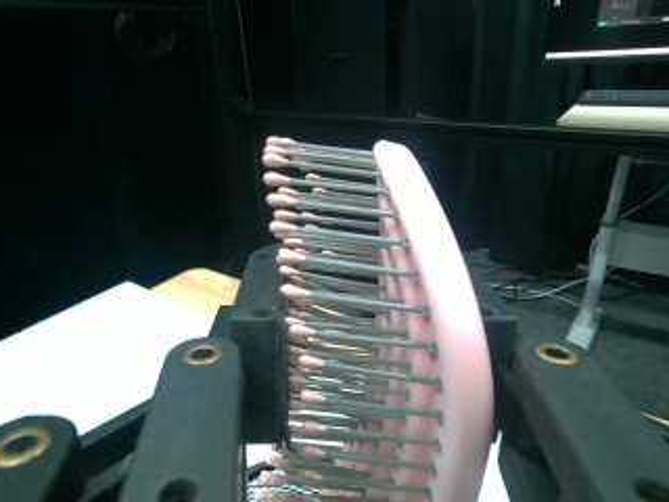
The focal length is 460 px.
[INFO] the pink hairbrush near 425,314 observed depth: 85 millimeters
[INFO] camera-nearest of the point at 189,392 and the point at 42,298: the point at 189,392
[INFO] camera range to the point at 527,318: 1653 millimeters
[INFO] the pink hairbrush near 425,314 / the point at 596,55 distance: 1413 millimeters
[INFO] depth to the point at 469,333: 78 millimeters
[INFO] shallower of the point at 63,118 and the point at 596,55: the point at 63,118
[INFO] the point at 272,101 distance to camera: 1255 millimeters
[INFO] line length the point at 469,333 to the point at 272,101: 1268 millimeters
